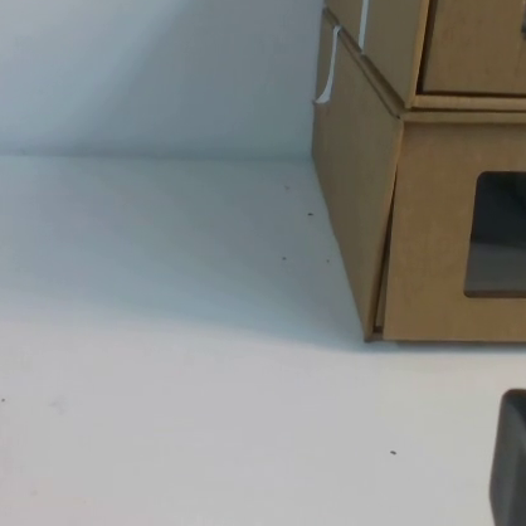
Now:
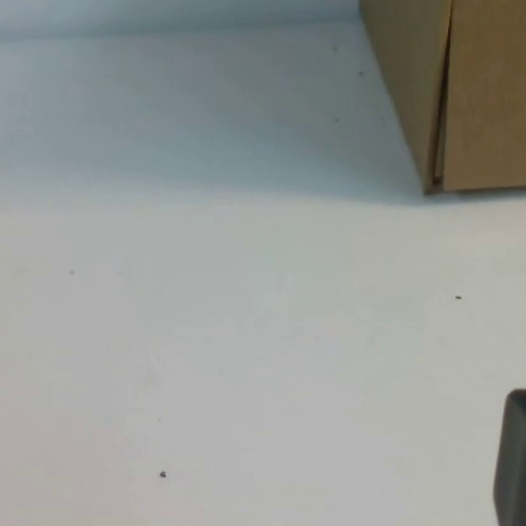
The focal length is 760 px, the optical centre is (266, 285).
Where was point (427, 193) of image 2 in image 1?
[367, 340]
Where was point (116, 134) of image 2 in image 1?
[66, 255]
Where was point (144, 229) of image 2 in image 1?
[84, 357]
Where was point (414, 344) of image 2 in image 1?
[347, 500]
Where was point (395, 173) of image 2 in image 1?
[338, 317]
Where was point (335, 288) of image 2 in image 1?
[272, 435]
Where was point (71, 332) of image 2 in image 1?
out of view
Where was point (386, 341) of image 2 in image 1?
[319, 496]
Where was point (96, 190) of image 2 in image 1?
[40, 312]
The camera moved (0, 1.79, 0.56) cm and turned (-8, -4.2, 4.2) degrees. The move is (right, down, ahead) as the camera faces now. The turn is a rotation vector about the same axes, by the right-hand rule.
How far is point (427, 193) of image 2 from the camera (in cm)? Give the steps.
Same point in image 1: (367, 340)
Lens distortion: small
Without the rotation = (367, 340) rotated by (8, 4.2, -4.2) degrees = (424, 224)
Parallax in y = 224 − 193 = 31 px
Pixels from centre = 224 − 285 = -61 px
Depth = (focal length × move down − pixels from centre × move ahead) / parallax = (760 × 1.79 − (-61) × 0.56) / 31 = (1360.4 − (-34.16)) / 31 = 1394.56 / 31 = 45.0 cm
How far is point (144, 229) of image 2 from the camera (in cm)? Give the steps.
Same point in image 1: (84, 357)
Lens distortion: small
Without the rotation = (84, 357) rotated by (8, 4.2, -4.2) degrees = (144, 261)
Parallax in y = 261 − 229 = 32 px
Pixels from centre = 261 − 285 = -24 px
Depth = (focal length × move down − pixels from centre × move ahead) / parallax = (760 × 1.79 − (-24) × 0.56) / 32 = (1360.4 − (-13.44)) / 32 = 1373.84 / 32 = 42.9 cm
